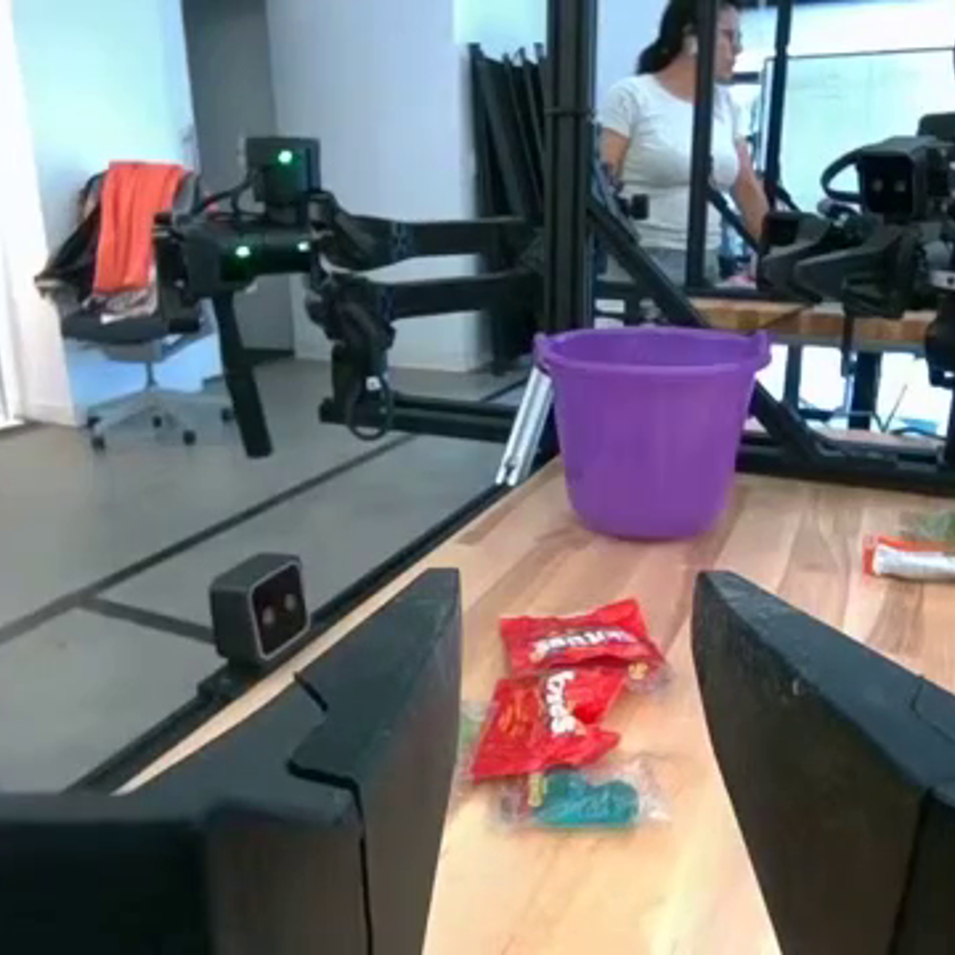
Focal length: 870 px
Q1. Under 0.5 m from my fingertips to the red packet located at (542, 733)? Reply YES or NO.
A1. YES

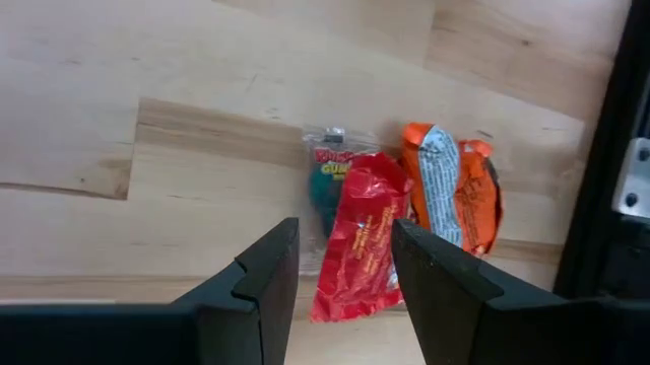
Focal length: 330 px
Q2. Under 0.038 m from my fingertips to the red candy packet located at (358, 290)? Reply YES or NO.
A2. NO

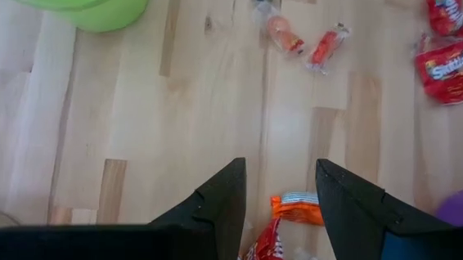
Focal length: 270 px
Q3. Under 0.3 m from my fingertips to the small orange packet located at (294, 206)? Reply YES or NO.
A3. YES

